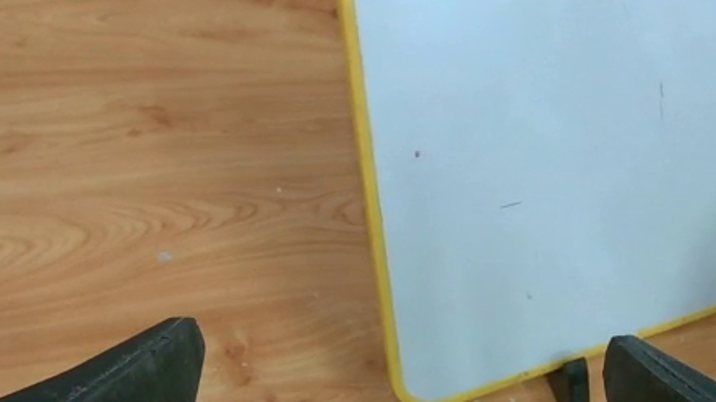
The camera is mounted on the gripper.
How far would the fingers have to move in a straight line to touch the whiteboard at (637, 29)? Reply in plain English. The gap between the jaw tips and the whiteboard at (637, 29) is about 0.239 meters.
